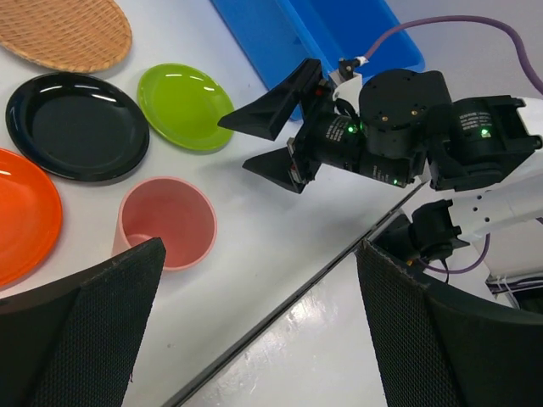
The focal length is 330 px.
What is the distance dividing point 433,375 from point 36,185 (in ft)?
1.290

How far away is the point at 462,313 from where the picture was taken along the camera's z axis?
0.068 meters

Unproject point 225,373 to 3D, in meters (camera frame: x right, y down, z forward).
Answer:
(-0.054, 0.193, 0.383)

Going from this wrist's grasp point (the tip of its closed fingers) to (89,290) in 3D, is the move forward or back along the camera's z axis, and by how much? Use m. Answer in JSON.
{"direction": "back", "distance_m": 0.060}

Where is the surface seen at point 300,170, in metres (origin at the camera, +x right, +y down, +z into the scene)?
(0.032, -0.041, 0.371)

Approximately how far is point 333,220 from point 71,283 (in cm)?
52.3

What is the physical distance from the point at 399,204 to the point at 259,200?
359 millimetres

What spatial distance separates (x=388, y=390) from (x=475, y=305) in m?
0.048

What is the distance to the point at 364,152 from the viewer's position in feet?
1.096

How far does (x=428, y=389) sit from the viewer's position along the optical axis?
79 millimetres

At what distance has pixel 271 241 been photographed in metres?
0.498

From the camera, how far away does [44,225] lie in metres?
0.335

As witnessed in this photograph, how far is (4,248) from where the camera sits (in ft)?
1.028

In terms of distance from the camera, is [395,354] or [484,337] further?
[395,354]

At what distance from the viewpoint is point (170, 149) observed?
46.4 centimetres

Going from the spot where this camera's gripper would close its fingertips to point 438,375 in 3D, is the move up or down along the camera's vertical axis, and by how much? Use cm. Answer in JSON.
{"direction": "down", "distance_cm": 2.1}

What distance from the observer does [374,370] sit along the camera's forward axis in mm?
503

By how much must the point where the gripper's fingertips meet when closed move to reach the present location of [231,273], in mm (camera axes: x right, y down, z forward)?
(-47, 72, 291)

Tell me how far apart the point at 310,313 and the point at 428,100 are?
13.09 inches

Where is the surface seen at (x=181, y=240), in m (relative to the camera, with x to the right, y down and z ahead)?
(-0.098, 0.036, 0.360)

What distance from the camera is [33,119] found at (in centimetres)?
37.2

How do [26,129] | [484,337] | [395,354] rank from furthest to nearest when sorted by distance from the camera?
[26,129] > [395,354] > [484,337]

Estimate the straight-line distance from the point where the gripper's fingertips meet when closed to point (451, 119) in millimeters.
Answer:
218

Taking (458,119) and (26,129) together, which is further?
(26,129)

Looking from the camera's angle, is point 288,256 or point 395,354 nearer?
point 395,354

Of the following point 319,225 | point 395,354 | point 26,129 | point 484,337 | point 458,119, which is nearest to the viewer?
point 484,337

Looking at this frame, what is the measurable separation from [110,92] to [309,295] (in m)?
0.389
